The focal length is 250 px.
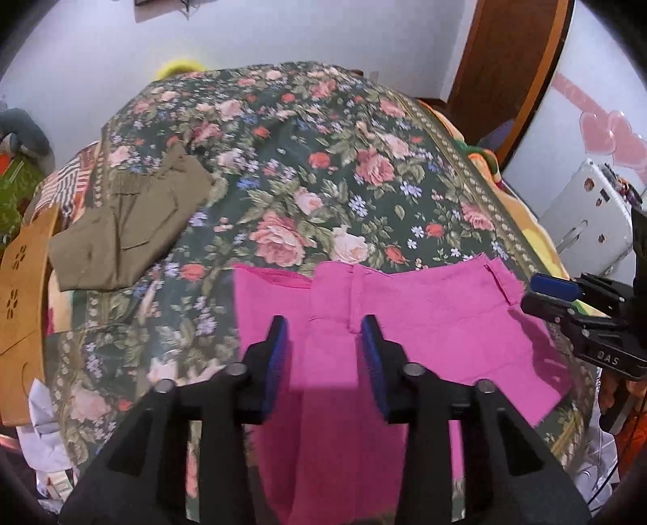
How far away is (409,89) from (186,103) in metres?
1.969

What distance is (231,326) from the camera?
0.546 feet

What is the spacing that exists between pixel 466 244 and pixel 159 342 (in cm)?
32.5

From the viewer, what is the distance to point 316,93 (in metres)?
0.434

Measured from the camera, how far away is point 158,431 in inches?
1.70

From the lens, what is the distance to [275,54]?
1.026 meters

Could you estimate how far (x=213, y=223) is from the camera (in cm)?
23.4

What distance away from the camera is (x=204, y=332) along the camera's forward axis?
0.168 m

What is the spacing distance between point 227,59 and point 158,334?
1.410 meters

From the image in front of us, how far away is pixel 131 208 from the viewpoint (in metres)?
0.311

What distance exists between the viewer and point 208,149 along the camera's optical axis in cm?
34.4

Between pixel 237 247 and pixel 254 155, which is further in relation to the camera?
pixel 254 155

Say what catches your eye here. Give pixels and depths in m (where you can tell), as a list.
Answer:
- white appliance (586, 226)
- floral bedspread (324, 162): 0.292 m
- cardboard panel (24, 291)

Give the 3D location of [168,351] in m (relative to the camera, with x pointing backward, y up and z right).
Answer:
(-0.163, -0.074, -0.127)

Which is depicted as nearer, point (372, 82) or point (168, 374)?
point (168, 374)

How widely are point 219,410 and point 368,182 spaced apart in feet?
0.938

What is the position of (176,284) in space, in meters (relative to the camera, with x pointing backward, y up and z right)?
(-0.194, -0.022, -0.133)

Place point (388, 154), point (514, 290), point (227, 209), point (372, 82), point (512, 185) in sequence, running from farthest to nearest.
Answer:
point (512, 185) → point (372, 82) → point (388, 154) → point (227, 209) → point (514, 290)
